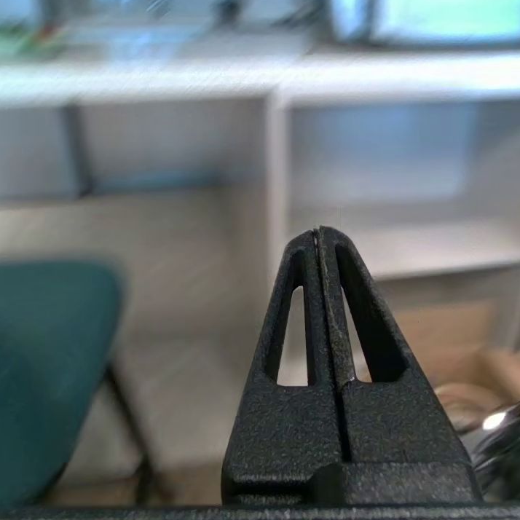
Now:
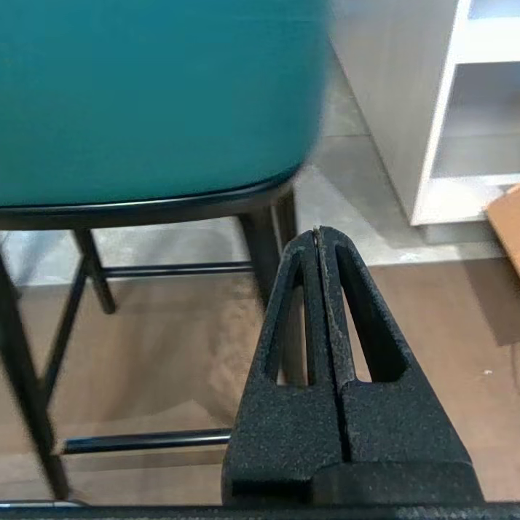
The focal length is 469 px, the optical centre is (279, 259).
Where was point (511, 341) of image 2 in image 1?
out of view
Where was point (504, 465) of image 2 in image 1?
out of view
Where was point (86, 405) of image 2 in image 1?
out of view
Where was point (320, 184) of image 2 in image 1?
[205, 363]
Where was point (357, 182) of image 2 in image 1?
[240, 358]
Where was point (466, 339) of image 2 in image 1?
out of view
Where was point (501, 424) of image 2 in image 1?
out of view
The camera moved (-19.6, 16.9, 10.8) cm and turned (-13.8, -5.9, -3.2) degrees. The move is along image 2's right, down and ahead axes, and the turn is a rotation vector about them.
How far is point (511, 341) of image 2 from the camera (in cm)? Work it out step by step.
In image 1: out of view, so can't triangulate
Estimated depth ≈ 91.4 cm
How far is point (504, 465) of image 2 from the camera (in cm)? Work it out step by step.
In image 1: out of view, so can't triangulate
Estimated depth ≈ 74.2 cm
